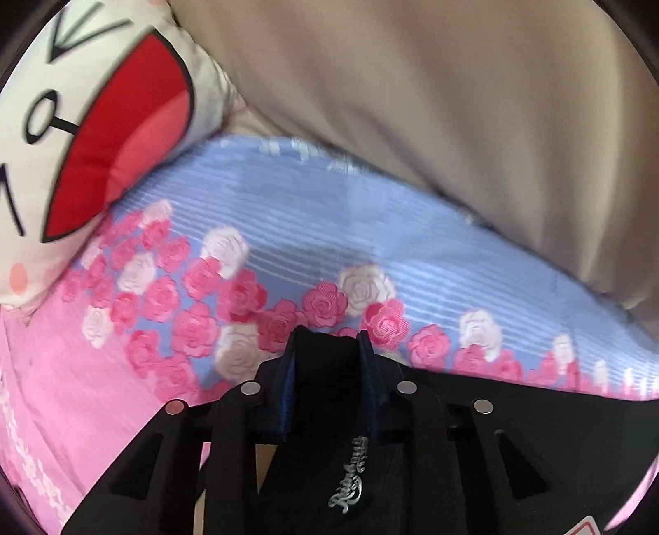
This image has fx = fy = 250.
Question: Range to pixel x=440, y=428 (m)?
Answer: 0.058

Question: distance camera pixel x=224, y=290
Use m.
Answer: 0.158

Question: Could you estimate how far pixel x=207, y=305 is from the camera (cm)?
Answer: 15.3

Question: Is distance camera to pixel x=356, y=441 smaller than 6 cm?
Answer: No.

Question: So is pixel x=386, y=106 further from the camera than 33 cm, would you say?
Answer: No.

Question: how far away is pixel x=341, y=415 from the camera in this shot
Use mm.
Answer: 118

